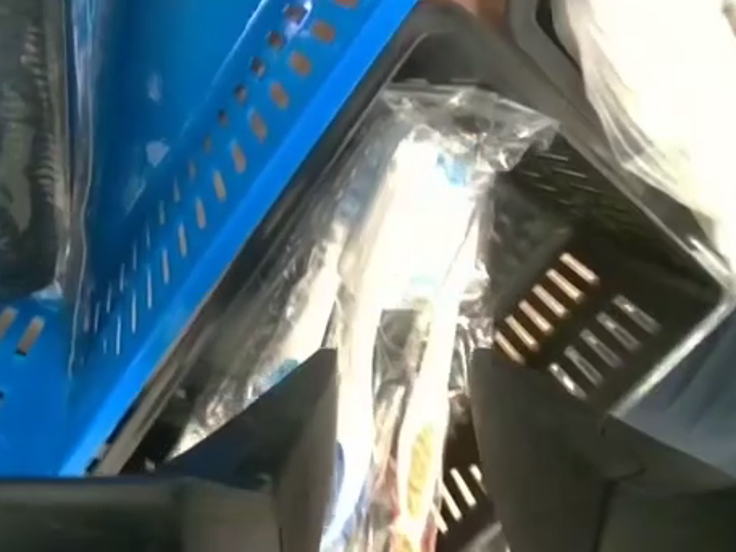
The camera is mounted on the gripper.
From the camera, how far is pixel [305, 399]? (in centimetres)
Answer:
Maybe 7.9 centimetres.
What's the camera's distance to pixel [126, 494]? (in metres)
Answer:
The depth is 0.033 metres.
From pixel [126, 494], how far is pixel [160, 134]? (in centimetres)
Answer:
Straight line: 11.5 centimetres.
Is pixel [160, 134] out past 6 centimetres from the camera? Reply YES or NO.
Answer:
YES
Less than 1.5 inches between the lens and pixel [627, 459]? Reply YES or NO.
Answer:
NO
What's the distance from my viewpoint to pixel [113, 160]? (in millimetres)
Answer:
It's about 131 millimetres away.
